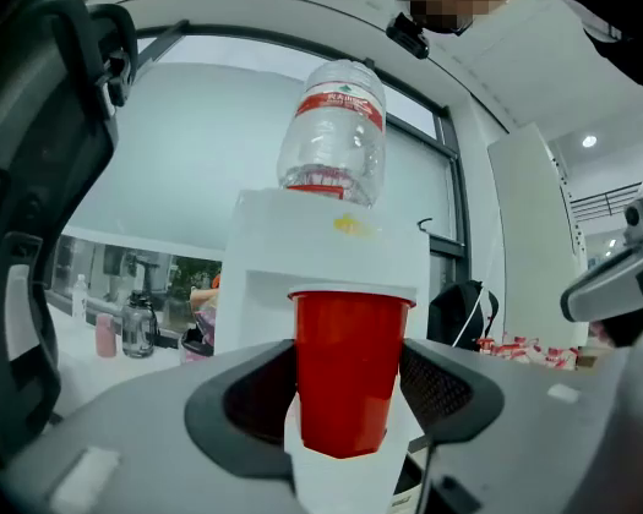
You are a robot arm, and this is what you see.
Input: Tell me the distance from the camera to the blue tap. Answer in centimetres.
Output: No blue tap visible
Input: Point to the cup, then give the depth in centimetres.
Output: <350, 337>, 7.0 centimetres
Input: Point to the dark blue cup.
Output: No dark blue cup visible
